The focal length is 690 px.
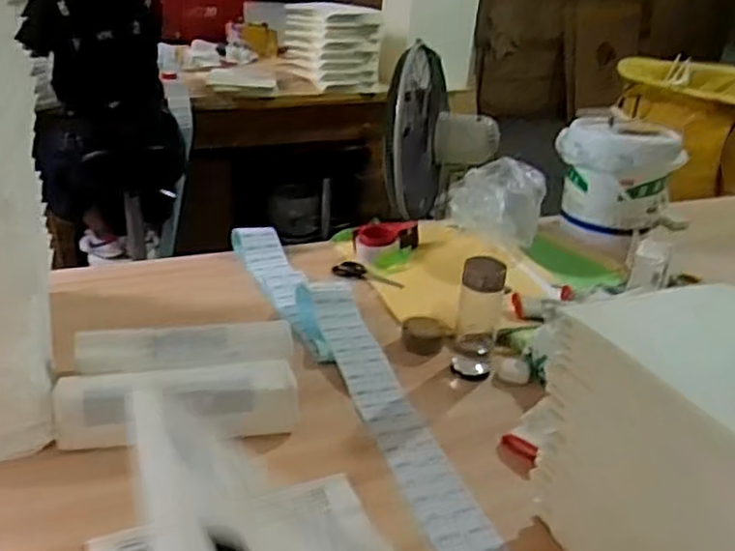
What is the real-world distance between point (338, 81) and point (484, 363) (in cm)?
194.3

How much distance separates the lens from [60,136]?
2120 mm

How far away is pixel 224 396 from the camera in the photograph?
2.924 feet

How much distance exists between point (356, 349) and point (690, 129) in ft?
5.570

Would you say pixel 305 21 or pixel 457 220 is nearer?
pixel 457 220

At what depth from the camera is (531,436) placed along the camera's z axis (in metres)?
0.907

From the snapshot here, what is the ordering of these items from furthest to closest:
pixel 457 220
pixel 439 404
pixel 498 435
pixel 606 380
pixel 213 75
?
pixel 213 75
pixel 457 220
pixel 439 404
pixel 498 435
pixel 606 380

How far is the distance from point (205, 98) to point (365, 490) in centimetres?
202.3

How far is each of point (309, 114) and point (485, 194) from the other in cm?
155.8

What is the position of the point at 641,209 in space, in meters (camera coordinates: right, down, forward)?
(0.604, -0.146, 1.518)

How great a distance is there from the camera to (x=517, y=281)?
138.0cm

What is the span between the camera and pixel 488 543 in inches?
30.50

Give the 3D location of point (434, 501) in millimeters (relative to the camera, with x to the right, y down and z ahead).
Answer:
(79, 265, 809)

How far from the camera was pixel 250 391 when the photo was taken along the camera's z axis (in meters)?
0.888

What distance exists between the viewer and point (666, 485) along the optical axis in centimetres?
60.7

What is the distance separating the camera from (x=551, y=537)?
0.792 m

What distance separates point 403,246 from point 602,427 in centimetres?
77.8

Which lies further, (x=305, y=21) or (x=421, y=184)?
(x=305, y=21)

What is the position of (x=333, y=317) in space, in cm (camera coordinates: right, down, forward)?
(-5.8, 7.1, 116.8)

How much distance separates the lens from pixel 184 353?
0.955m

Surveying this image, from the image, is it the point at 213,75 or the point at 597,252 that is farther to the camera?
the point at 213,75

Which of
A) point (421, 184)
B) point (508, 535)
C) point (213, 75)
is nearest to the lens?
point (508, 535)

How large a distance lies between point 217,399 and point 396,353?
0.331 metres
